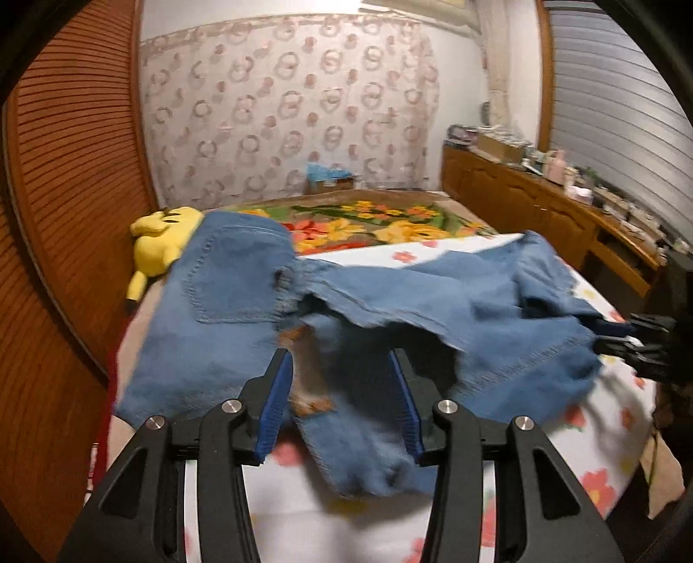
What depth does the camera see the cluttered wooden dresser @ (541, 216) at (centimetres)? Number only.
121.6
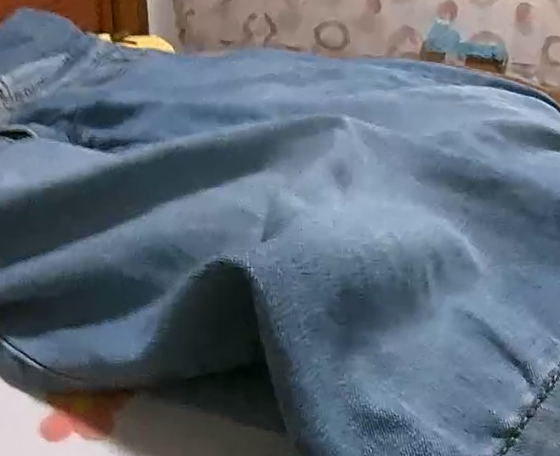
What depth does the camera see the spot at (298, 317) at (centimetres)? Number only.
12.2
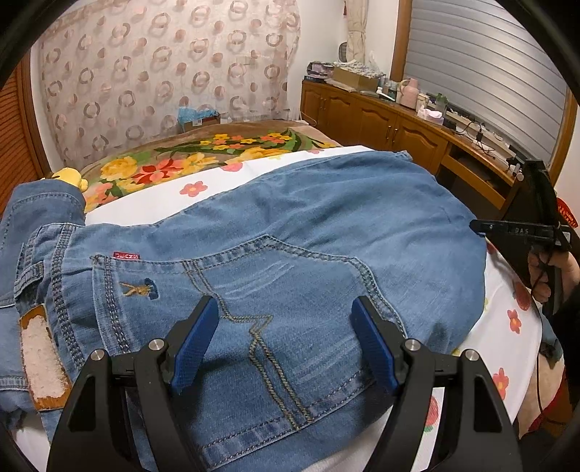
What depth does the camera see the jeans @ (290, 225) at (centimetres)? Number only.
19.1
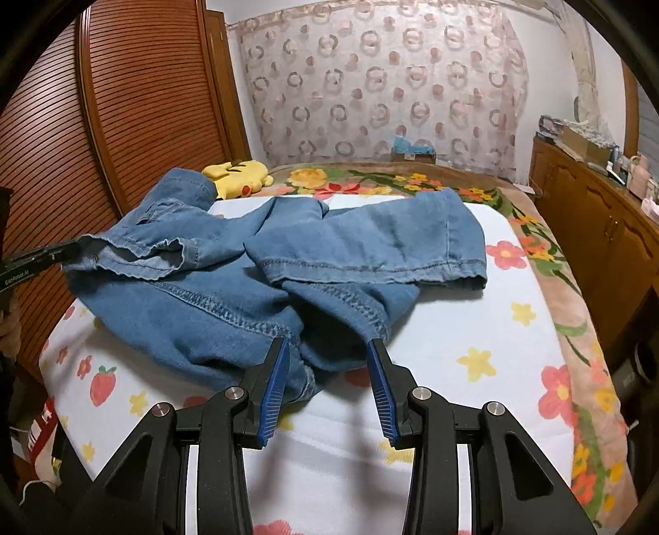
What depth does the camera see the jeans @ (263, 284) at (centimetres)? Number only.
18.0
